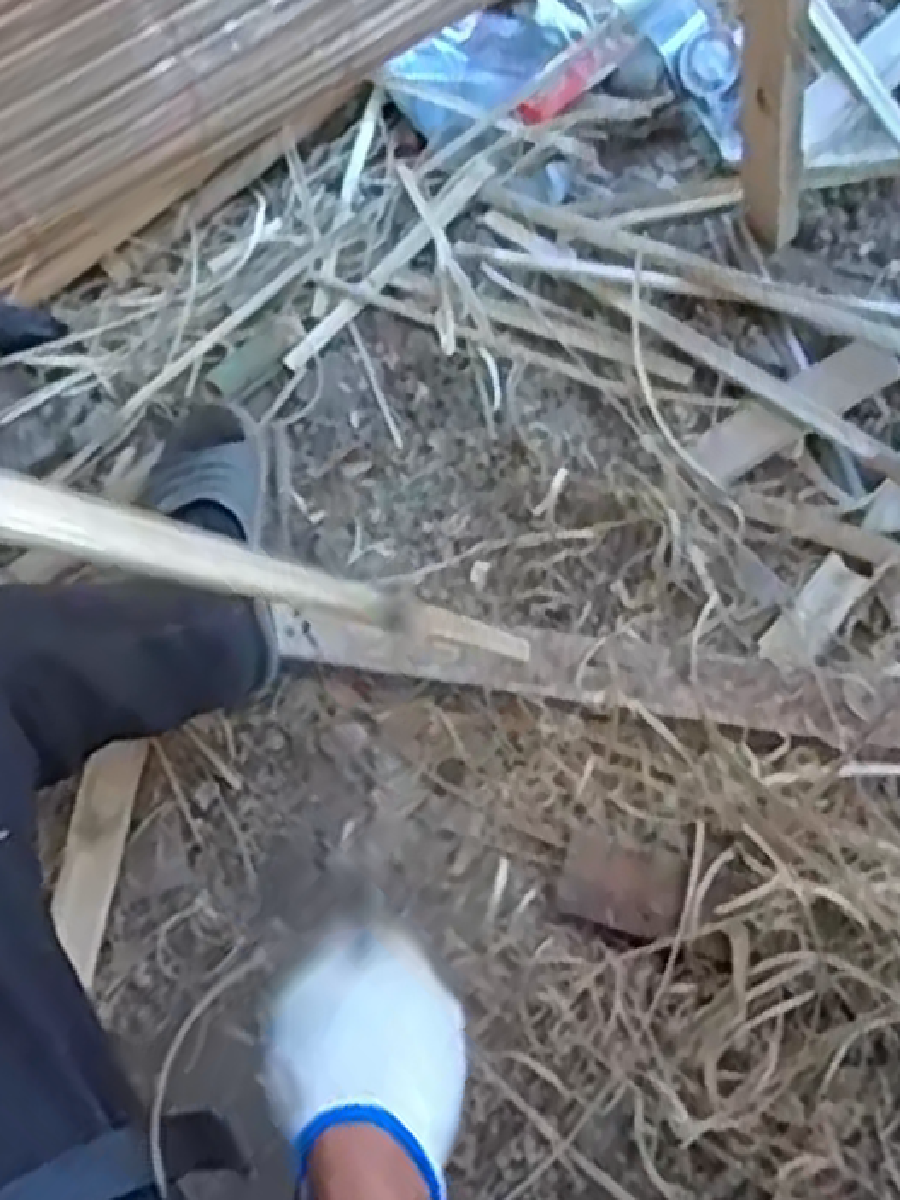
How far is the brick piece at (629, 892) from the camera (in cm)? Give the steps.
Edges: (560, 870), (682, 903)
Actual span ≈ 9.0 cm
Span in the image = sqrt((682 - 560)^2 + (903 - 870)^2) = 126 px
Focal length ≈ 1240 px
Depth = focal length * actual span / span in the image = 1240 * 9.0 / 126 = 88.6 cm
